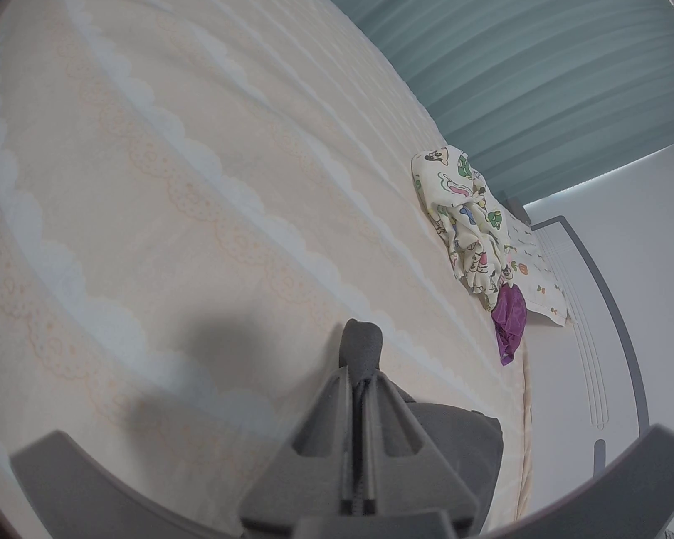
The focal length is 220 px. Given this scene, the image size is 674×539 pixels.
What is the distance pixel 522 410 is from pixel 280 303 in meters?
0.881

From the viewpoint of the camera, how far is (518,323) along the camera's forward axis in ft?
1.237

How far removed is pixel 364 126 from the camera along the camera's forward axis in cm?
22.5

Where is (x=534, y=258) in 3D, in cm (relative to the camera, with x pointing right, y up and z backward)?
(82.4, 4.0, -69.1)

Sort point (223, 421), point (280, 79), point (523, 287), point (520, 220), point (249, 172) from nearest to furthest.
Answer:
point (223, 421)
point (249, 172)
point (280, 79)
point (523, 287)
point (520, 220)

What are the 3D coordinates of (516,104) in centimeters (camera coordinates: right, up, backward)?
(104.5, 98.0, -80.6)

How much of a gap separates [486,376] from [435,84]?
58.63 inches

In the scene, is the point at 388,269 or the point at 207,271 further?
the point at 388,269

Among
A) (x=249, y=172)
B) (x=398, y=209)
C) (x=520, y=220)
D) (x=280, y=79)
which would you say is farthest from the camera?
(x=520, y=220)

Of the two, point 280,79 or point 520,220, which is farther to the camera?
point 520,220

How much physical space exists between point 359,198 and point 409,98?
0.731 meters

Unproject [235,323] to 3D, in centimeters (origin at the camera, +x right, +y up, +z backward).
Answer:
(-4.1, -2.2, -8.2)

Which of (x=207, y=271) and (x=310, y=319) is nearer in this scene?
(x=207, y=271)

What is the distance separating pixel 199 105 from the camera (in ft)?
0.294

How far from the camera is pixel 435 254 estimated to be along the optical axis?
247 mm

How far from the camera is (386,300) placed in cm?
15.2

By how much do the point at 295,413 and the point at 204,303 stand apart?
0.200 feet

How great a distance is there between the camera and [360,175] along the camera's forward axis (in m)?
0.178

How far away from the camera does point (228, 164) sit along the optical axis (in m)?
0.097

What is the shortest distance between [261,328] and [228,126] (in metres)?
0.109

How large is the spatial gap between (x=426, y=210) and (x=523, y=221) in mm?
1285

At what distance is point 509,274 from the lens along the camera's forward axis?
1.061 feet

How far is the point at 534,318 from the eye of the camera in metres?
0.695
